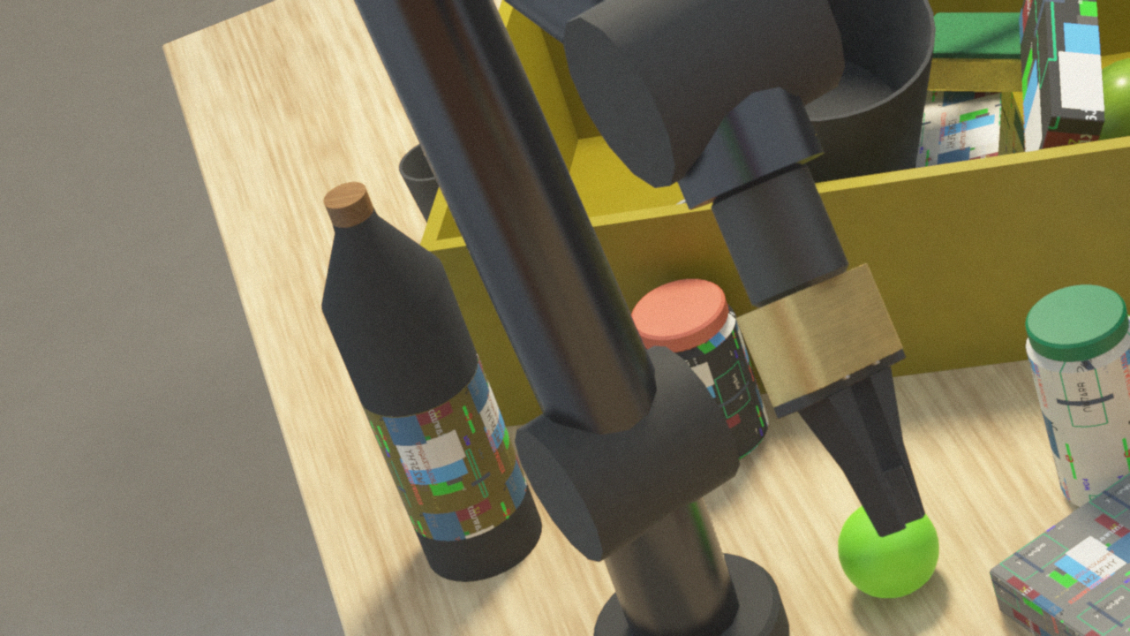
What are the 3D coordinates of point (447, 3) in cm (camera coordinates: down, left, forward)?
(-18.1, 6.8, 161.1)

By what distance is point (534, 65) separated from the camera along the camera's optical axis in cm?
233.6

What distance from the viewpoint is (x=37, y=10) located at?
4.43 metres

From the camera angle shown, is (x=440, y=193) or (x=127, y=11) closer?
(x=440, y=193)

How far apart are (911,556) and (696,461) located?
17.7 centimetres

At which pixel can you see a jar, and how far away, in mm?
(1083, 385), 1790 mm

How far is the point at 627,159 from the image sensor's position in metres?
1.44

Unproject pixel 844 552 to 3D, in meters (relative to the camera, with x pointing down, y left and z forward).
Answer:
(0.154, -0.184, 1.833)

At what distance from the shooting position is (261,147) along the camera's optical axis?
2.59 meters

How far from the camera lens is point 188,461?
3309mm

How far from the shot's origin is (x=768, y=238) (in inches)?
54.77

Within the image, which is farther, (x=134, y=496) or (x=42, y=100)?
(x=42, y=100)

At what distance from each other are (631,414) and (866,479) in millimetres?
343

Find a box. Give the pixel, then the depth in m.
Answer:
[1060,73], 1.940 m

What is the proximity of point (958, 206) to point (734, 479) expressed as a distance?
0.831 feet

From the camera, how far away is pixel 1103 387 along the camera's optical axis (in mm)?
1792

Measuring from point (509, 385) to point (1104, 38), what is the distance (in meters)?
0.59

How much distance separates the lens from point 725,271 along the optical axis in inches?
79.00

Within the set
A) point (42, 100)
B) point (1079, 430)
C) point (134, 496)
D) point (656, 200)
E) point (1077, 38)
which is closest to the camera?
point (1079, 430)
